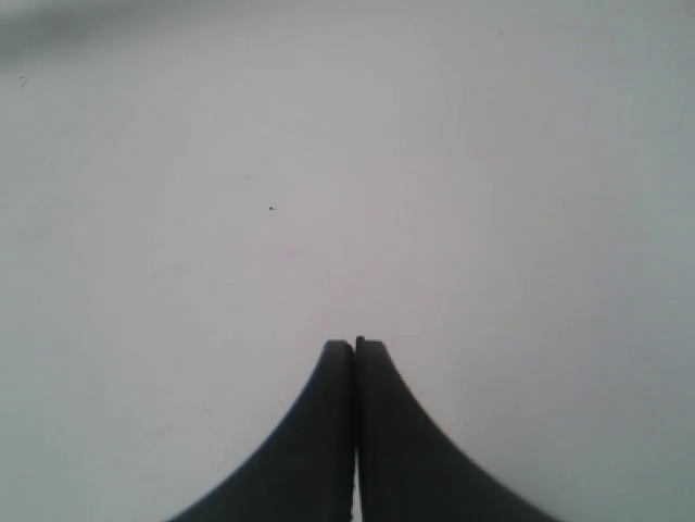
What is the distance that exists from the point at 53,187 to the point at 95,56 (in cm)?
14.9

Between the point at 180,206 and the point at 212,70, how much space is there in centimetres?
13.5

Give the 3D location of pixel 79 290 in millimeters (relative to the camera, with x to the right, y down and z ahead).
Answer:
(-130, 26, 264)

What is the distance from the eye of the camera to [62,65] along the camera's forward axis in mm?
414

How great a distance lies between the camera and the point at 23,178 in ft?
1.08

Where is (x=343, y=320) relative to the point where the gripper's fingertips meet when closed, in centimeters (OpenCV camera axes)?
(-0.2, 0.4, 11.0)

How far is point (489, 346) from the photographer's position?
0.691 ft

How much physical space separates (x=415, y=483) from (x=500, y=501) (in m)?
0.01

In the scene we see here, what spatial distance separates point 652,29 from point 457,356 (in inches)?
10.39

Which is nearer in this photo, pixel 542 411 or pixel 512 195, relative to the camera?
pixel 542 411

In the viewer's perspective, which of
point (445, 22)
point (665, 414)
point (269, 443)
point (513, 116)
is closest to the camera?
point (269, 443)

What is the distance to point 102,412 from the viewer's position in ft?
0.72

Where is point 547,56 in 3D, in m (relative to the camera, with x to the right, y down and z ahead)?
(0.125, -0.112, 0.334)

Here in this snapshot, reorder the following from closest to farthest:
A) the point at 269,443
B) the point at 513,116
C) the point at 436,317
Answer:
the point at 269,443
the point at 436,317
the point at 513,116

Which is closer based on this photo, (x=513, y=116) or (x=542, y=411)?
(x=542, y=411)

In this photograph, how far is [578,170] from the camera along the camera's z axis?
0.26 m

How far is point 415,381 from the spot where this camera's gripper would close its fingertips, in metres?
0.09

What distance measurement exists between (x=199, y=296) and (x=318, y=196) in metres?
0.08

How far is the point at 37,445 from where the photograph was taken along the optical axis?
0.21 metres

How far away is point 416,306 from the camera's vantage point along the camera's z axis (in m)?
0.23

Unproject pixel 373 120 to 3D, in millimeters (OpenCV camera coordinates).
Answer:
(16, -69, 318)

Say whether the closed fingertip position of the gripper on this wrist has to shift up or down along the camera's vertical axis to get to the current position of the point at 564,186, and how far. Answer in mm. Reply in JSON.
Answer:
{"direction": "up", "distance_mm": 56}

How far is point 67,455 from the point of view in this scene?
0.21m

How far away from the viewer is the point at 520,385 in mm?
198

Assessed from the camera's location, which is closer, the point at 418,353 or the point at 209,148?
the point at 418,353

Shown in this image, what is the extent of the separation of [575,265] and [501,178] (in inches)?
2.38

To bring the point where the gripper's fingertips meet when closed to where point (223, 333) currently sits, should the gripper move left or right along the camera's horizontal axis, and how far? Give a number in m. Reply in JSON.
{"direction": "left", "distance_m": 0.056}
